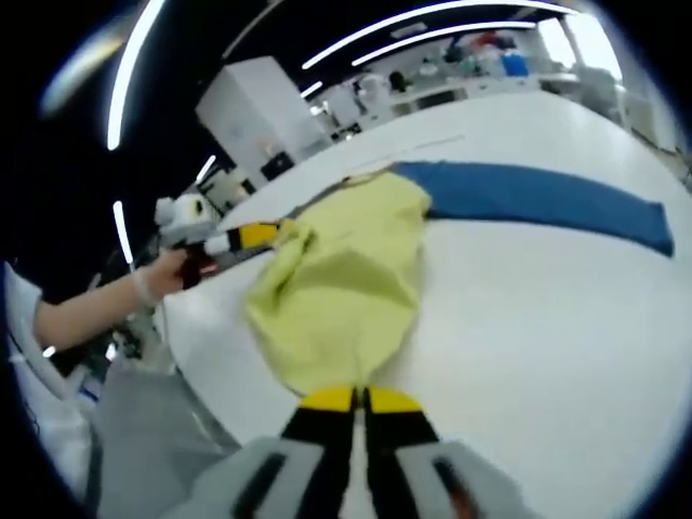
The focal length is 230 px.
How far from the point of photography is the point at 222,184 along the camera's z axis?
421.0 centimetres

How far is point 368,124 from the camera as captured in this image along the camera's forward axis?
2029mm

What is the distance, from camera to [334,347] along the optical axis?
0.564 feet

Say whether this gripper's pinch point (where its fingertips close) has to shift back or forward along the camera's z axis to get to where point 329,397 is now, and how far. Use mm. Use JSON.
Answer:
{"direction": "back", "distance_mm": 34}

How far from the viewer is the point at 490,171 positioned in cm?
23.8

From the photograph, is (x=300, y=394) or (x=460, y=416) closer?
(x=460, y=416)

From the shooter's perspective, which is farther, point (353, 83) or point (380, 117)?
point (353, 83)

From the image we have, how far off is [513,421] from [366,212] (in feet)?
0.952

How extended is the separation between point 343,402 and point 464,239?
0.563ft

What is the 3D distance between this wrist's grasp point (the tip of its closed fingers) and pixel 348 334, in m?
0.050

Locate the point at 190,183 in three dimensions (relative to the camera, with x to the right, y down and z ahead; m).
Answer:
(-4.004, -2.316, 4.075)

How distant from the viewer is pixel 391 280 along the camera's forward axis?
0.176m

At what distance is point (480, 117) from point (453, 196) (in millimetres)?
427

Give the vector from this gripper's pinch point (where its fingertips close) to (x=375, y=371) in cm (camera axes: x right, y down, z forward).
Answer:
(0.2, 0.7, 1.6)

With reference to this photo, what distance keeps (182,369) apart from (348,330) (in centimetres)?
37.8

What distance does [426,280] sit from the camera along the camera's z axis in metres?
0.180

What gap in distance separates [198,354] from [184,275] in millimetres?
142

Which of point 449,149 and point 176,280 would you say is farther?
point 449,149

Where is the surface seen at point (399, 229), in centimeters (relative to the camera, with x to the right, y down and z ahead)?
(4.6, -5.1, 23.2)

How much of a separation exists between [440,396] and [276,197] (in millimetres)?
893

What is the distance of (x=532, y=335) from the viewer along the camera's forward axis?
0.347ft

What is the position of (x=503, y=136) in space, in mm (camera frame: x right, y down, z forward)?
(271, -261, 290)

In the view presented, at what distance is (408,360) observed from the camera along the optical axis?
142mm

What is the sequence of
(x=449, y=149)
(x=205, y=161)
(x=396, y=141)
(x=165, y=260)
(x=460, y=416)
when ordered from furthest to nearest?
(x=205, y=161), (x=396, y=141), (x=449, y=149), (x=165, y=260), (x=460, y=416)

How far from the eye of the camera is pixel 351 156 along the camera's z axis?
65.7 centimetres

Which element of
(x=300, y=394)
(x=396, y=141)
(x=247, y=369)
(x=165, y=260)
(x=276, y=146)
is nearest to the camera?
(x=300, y=394)

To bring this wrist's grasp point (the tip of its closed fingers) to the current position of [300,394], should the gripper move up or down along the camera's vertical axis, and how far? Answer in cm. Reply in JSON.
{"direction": "down", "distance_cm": 3.7}
